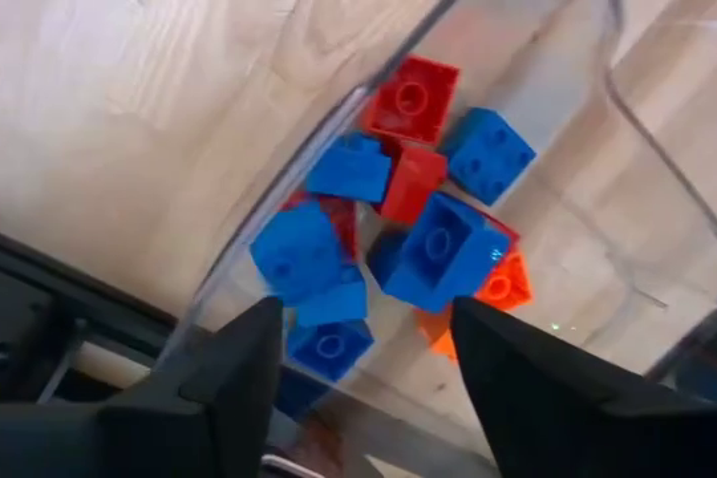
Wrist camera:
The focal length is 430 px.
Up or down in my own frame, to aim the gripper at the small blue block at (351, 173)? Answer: Up.
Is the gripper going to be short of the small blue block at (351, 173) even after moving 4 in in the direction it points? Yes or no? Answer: No.
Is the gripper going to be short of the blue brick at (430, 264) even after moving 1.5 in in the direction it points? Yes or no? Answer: Yes.
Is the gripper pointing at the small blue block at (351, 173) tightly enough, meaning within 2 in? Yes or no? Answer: Yes.
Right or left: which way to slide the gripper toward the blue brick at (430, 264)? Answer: Right.
